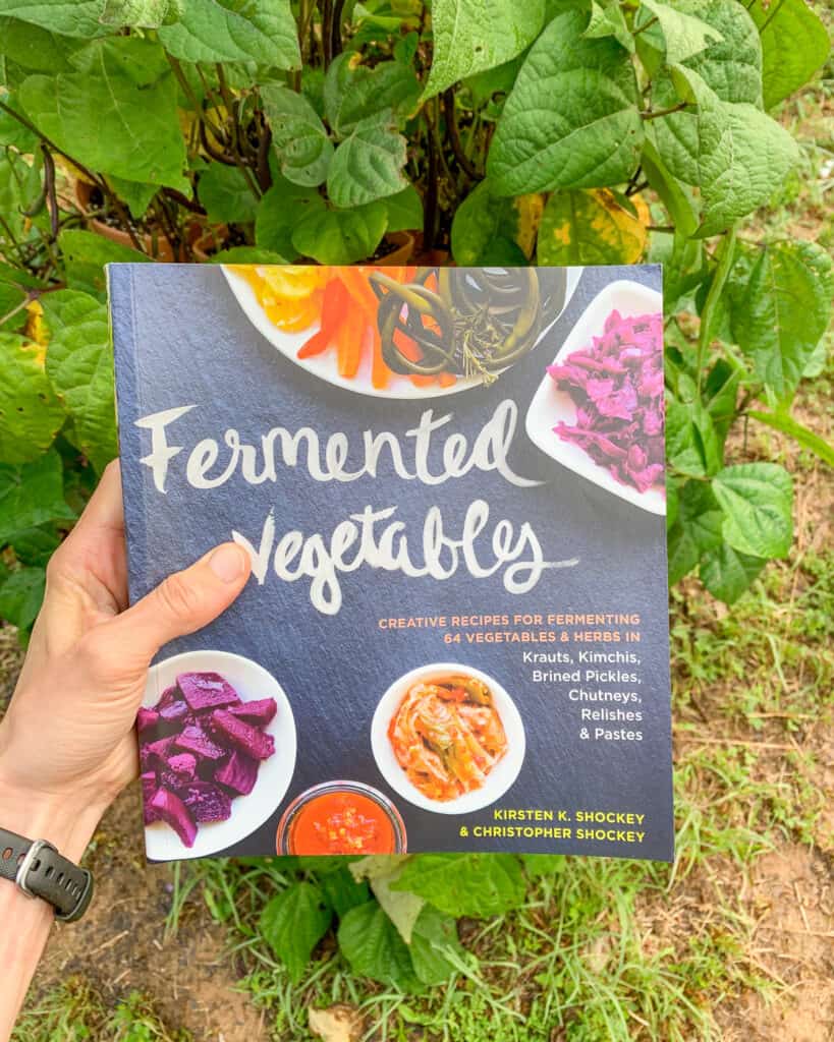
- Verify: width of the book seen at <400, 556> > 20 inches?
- nope
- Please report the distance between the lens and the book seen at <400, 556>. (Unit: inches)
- 21.2 inches
